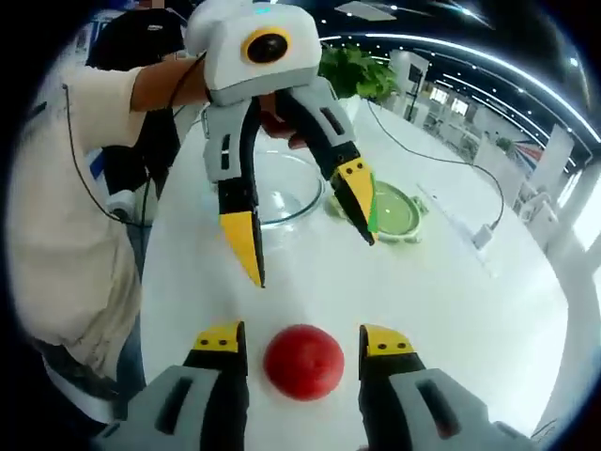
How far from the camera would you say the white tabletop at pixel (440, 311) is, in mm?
223 mm
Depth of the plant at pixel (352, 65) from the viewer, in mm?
442 mm
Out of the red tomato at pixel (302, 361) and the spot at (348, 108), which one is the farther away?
The spot at (348, 108)
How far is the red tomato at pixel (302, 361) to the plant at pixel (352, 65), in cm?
69.8 cm
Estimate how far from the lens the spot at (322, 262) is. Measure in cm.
25.5 cm
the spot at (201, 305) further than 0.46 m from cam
No
